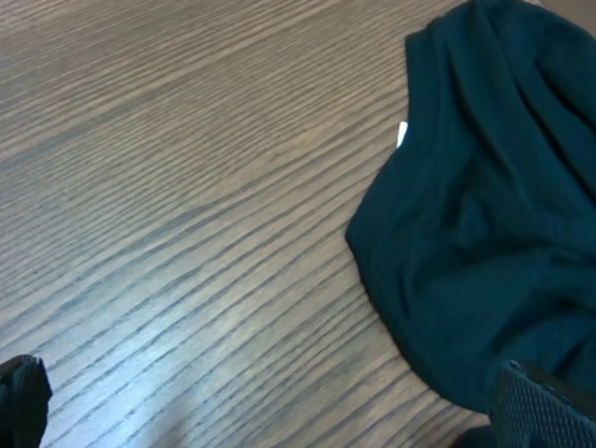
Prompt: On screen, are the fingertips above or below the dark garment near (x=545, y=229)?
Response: Below.

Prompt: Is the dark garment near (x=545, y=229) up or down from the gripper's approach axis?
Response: Down.

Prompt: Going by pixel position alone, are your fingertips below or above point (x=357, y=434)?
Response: Above.

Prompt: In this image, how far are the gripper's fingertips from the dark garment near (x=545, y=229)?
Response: 24.2 centimetres.

